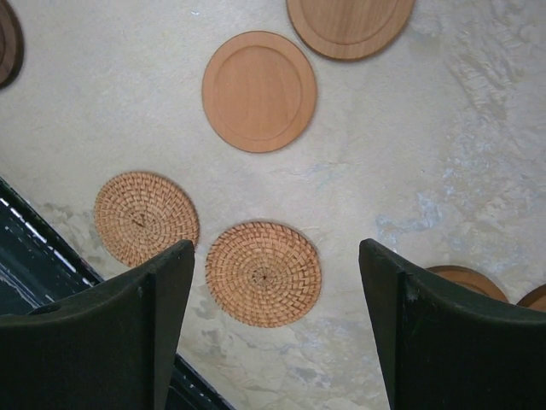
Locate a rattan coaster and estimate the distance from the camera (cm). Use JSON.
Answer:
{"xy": [264, 273], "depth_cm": 30.6}

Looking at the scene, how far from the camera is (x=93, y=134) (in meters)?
0.29

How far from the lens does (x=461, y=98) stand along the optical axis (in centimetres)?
25.0

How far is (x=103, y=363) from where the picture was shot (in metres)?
0.07

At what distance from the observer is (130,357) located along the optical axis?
86mm

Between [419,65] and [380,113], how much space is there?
0.04 metres

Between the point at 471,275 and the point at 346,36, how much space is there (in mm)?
218

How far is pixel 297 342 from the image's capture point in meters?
0.33

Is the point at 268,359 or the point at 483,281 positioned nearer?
the point at 483,281

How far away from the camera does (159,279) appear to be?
107mm

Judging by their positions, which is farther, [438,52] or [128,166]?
[128,166]

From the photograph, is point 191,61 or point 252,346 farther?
point 252,346

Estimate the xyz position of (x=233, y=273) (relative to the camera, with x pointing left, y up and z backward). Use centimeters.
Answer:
(4.2, -5.9, -31.0)

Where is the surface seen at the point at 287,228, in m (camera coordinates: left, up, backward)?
(-0.007, -0.016, -0.292)

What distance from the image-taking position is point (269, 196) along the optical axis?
28.9 centimetres

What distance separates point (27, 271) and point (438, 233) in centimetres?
39.5

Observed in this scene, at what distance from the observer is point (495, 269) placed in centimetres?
28.6
